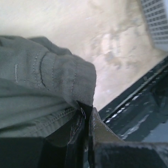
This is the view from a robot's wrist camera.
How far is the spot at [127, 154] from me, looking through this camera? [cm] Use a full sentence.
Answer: The spot at [127, 154] sits 3.0cm from the camera.
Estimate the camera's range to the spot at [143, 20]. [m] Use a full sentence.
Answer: From the lens, the spot at [143, 20] is about 0.344m away.
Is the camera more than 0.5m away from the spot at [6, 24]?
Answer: nope
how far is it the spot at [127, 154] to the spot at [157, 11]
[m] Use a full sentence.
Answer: Measured point to point, the spot at [127, 154] and the spot at [157, 11] are 0.325m apart.
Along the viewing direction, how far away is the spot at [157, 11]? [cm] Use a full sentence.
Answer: The spot at [157, 11] lies at roughly 28.2cm from the camera.
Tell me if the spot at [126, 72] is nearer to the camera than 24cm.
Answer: nope
